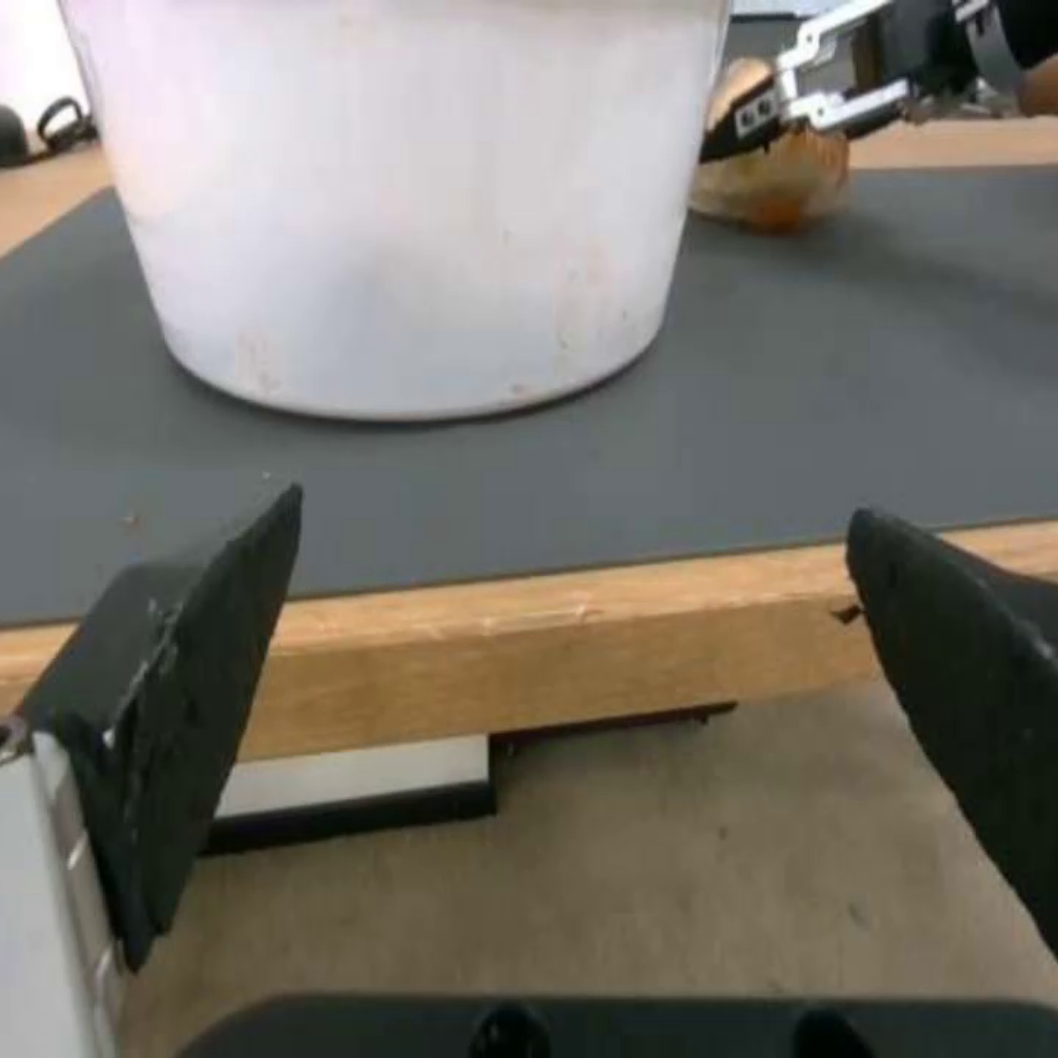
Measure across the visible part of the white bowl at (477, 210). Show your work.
Real size ≈ 17.5 cm
Edges: (124, 210), (685, 210)
Apparent size = 685 - 124 = 561 px
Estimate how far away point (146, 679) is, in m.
0.082
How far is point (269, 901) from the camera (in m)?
1.021
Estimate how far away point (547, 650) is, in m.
0.167
